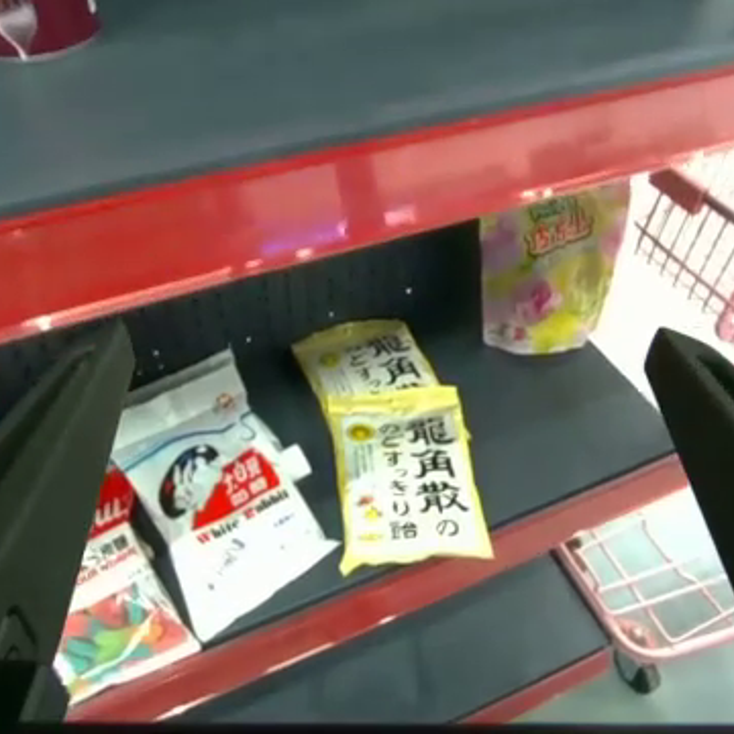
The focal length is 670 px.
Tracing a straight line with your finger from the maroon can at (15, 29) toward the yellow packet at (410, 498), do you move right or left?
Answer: Right.
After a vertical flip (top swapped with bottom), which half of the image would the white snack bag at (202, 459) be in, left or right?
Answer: Left.
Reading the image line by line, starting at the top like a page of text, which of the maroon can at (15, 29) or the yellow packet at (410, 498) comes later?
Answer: The yellow packet.
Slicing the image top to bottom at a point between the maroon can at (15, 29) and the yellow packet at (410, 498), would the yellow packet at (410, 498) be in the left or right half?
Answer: Right.
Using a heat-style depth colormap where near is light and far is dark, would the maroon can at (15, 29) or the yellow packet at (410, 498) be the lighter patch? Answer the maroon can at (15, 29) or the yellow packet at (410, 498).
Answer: The maroon can.
